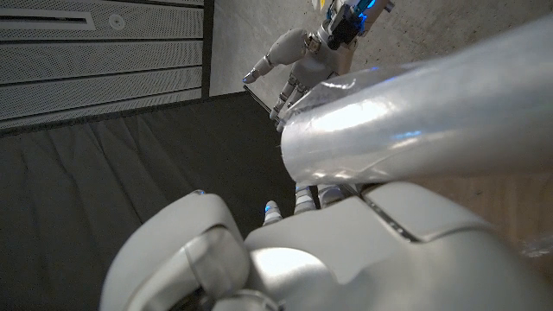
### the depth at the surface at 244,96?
Approximately 1.035 m.

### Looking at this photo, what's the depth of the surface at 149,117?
0.726 m or so.

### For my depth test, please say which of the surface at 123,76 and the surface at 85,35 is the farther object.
I think the surface at 123,76.

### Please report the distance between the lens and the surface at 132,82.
Roughly 1.374 m.

